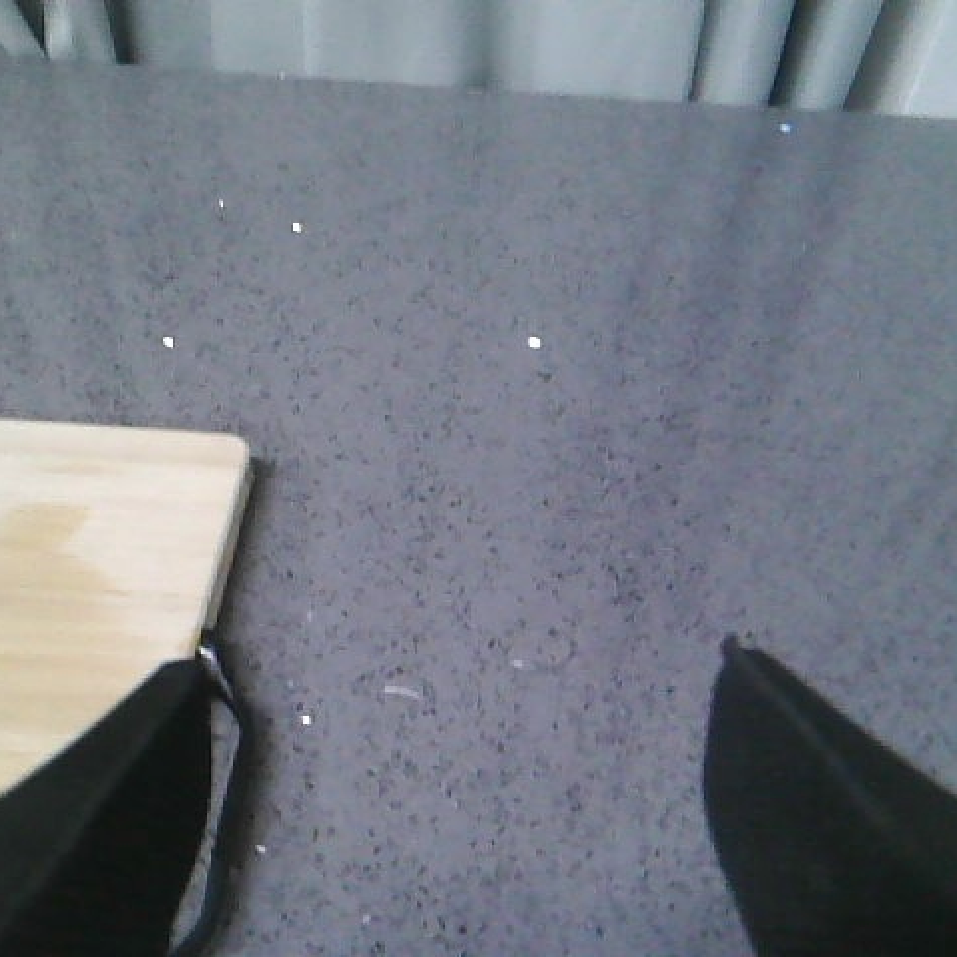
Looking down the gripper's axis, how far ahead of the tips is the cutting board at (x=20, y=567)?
6.7 inches
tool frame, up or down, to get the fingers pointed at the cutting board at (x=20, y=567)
down
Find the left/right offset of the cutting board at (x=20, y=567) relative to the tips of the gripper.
left: 5.3 inches
